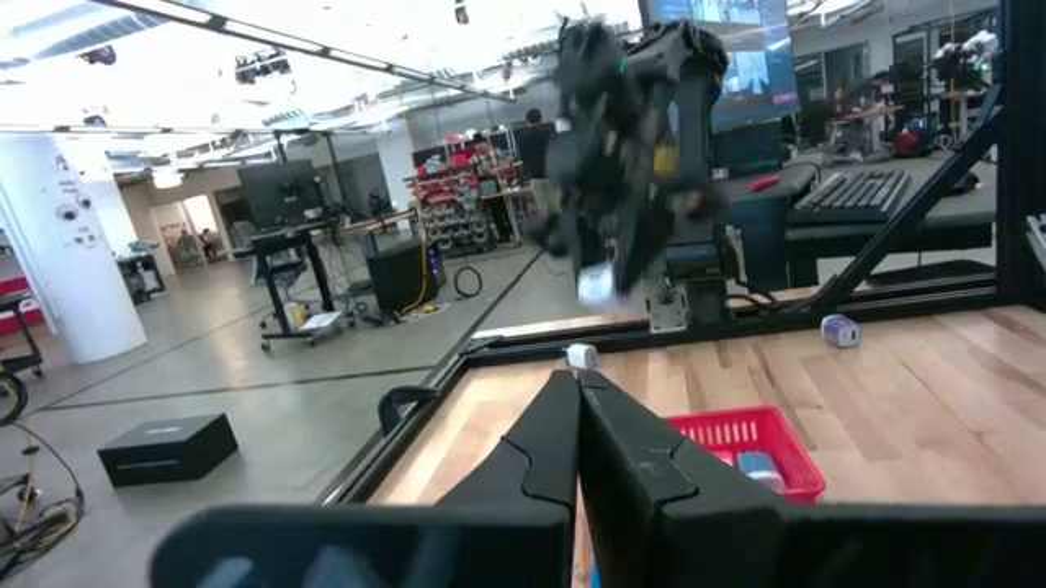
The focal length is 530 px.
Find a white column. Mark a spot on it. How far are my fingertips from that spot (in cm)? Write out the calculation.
Where the fingertips would meet: pixel (576, 391), depth ≈ 11.0 cm
White column: pixel (49, 218), depth ≈ 427.1 cm
Forward = object depth − fingertip depth = 427.1 − 11.0 = 416.1 cm
Right of the fingertips ≈ -391.1 cm
Down from the fingertips ≈ -68.0 cm
Total distance = √(forward² + right² + down²) = √(416.1² + (-391.1)² + (-68.0)²) = 575.1 cm
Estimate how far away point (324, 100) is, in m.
5.103
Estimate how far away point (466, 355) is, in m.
0.828
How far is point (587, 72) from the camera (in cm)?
44.9
